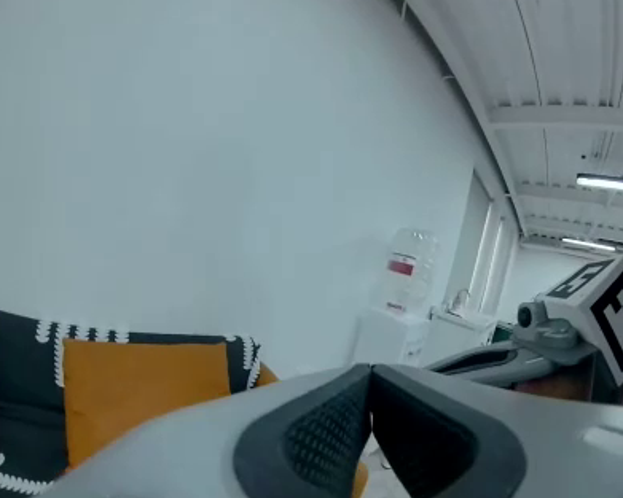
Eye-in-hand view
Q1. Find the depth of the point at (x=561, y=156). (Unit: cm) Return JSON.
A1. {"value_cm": 170.1}

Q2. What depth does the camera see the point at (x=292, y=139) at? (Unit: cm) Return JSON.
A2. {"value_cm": 83.8}

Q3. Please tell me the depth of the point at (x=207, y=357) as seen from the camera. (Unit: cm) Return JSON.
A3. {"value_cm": 69.3}

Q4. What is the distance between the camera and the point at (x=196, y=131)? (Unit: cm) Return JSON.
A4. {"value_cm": 66.5}

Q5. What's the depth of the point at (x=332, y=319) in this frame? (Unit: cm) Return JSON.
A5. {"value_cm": 118.7}

